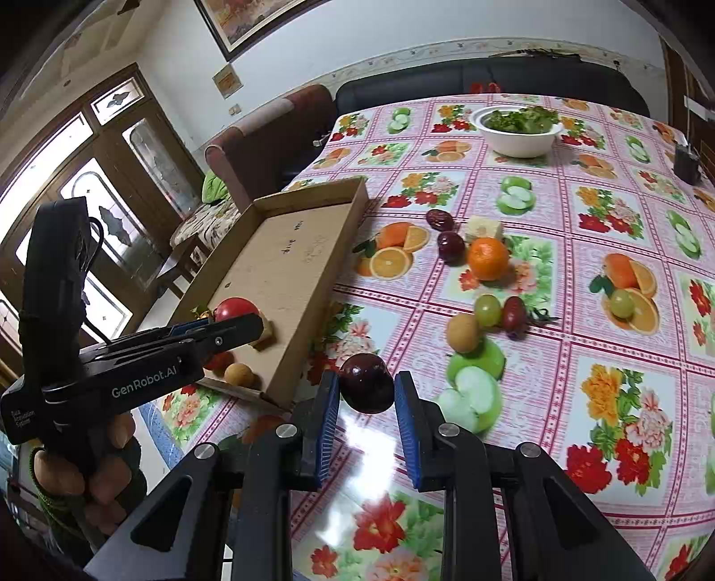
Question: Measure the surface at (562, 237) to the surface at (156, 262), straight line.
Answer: 339.1 cm

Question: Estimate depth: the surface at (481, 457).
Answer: 6.5 cm

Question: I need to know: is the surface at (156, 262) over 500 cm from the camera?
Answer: Nope

